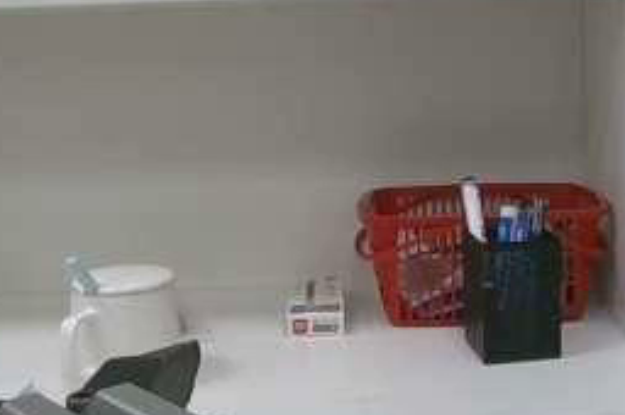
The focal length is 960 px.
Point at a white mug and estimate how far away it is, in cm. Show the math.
Location: (130, 316)
Edges: (62, 333), (177, 311)
Size in pixels = √((177 − 62)² + (333 − 311)²) = 117 px
Physical size ≈ 9.6 cm
Distance from the camera = focal length × physical size / size in pixels = 960 × 9.6 / 117 = 78.8 cm
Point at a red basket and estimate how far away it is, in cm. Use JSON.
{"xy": [411, 225], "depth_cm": 92.4}
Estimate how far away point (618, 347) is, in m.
0.878
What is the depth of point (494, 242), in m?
0.835
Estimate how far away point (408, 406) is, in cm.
75.7
